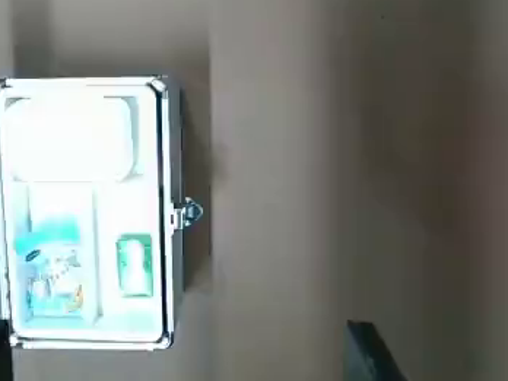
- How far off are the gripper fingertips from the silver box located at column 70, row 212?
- ~402 millimetres.
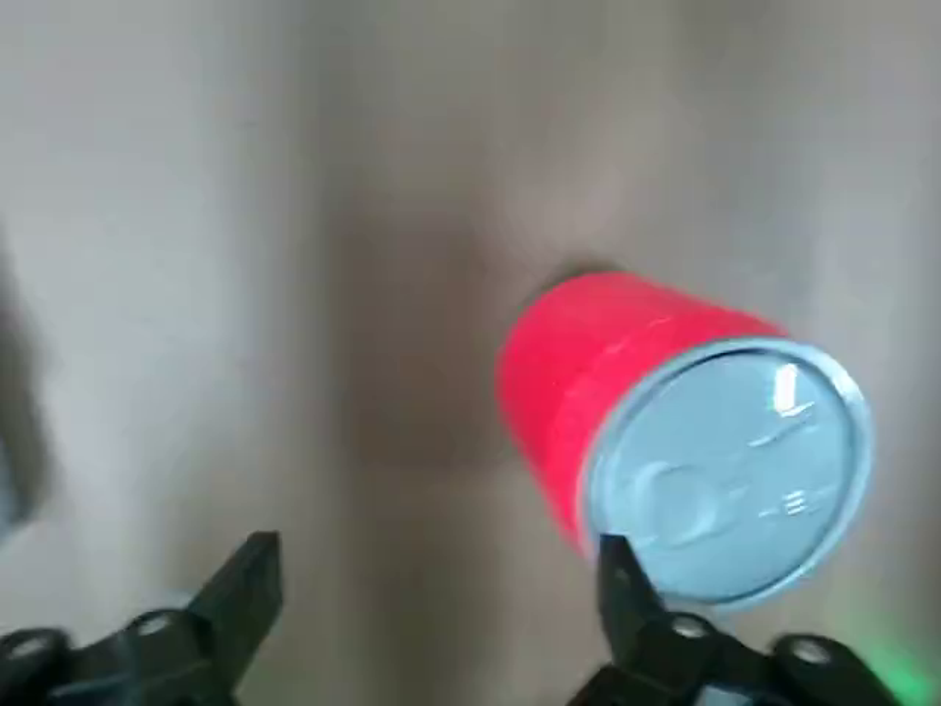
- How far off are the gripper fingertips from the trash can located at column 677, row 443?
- ~187 millimetres.
